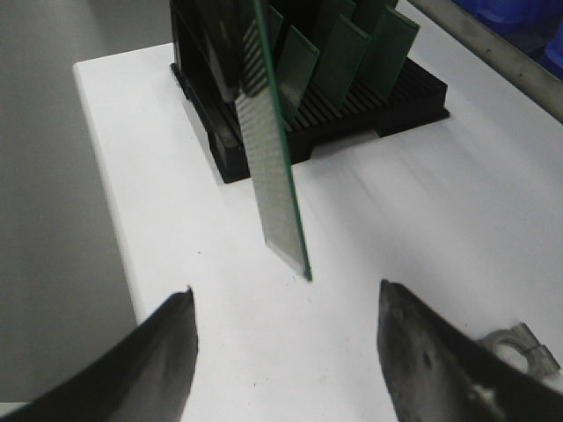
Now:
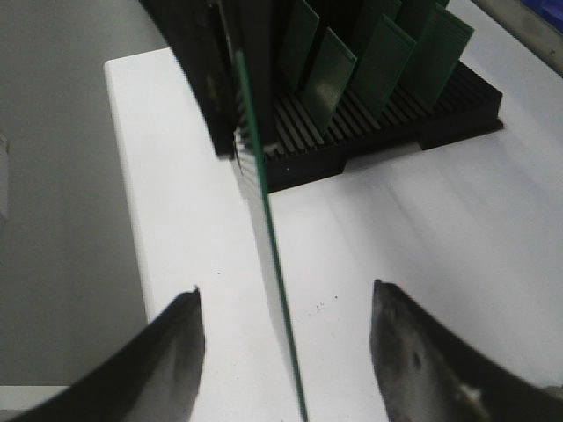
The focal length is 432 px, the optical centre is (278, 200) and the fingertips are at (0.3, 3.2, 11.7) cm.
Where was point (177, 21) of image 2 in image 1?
out of view
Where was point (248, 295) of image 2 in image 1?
[229, 271]
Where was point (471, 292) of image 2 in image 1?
[430, 257]
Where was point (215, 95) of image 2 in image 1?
[227, 36]
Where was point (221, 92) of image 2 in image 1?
[231, 34]
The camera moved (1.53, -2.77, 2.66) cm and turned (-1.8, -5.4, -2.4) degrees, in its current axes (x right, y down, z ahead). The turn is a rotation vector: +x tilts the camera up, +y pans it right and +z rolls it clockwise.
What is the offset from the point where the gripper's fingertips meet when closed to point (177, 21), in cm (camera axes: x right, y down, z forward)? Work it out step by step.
Match in image 1: out of view, so can't triangulate
Depth by eye ≈ 10.8 cm
Right of the camera = (x − centre x) × depth / focal length = (177 − 278) × 10.8 / 432 = -2.5 cm
Down from the camera = (y − centre y) × depth / focal length = (21 − 200) × 10.8 / 432 = -4.5 cm
Offset = (right, down, depth) − fingertips = (-2.5, -4.5, 10.8) − (0.3, 3.2, 11.7) = (-2.8, -7.7, -0.9) cm
Between the fingers? no
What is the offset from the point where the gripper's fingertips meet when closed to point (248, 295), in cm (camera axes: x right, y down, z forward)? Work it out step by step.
Match in image 1: (229, 271)
Lens distortion: small
Without the rotation = (229, 271) rotated by (1.8, 5.4, 2.4) degrees = (267, 255)
Parallax in y = 255 − 295 = -40 px
Pixels from centre = 255 − 200 = 55 px
Depth = (focal length × move down − pixels from centre × move ahead) / parallax = (432 × (-2.77) − 55 × 2.66) / (-40) = (-1196.64 − 146.3) / (-40) = -1342.94 / (-40) = 33.6 cm
Right of the camera = (x − centre x) × depth / focal length = (248 − 278) × 33.6 / 432 = -2.3 cm
Down from the camera = (y − centre y) × depth / focal length = (295 − 200) × 33.6 / 432 = 7.4 cm
Offset = (right, down, depth) − fingertips = (-2.3, 7.4, 33.6) − (0.3, 3.2, 11.7) = (-2.6, 4.2, 21.9) cm
Between the fingers? no
